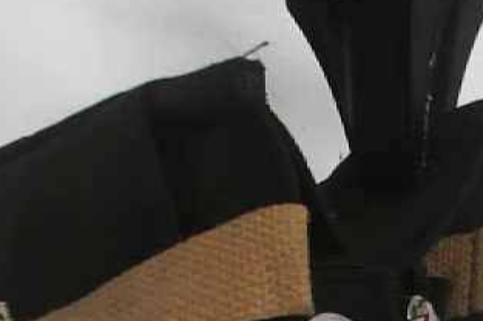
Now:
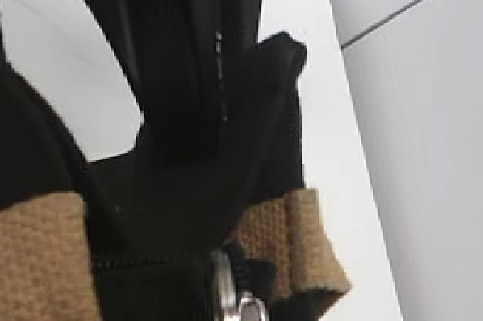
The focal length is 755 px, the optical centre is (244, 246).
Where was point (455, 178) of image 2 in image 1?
out of view
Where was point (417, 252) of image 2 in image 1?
out of view
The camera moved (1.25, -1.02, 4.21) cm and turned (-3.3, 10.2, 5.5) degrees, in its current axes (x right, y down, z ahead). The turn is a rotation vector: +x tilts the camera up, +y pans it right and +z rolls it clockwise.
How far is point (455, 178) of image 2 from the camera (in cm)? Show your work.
Same point in image 1: out of view, so can't triangulate
Depth ≈ 47.1 cm
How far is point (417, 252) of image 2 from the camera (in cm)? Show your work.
Same point in image 1: out of view, so can't triangulate
Depth ≈ 48.9 cm
